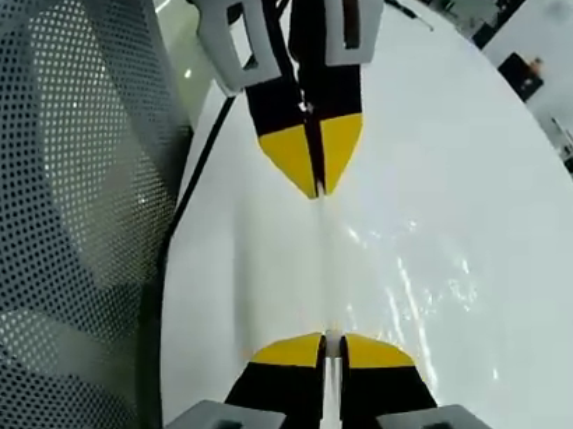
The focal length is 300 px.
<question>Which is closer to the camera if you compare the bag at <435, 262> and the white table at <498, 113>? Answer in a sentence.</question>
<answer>Between the bag at <435, 262> and the white table at <498, 113>, the lens is nearest to the bag.</answer>
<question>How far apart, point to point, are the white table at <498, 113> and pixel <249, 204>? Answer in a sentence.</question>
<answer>The vector from the white table at <498, 113> to pixel <249, 204> has a length of 74.4 cm.</answer>
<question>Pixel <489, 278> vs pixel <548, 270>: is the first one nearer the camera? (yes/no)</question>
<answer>Yes.</answer>
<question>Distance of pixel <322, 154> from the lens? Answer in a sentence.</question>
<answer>The distance from the camera to pixel <322, 154> is 14.3 cm.</answer>
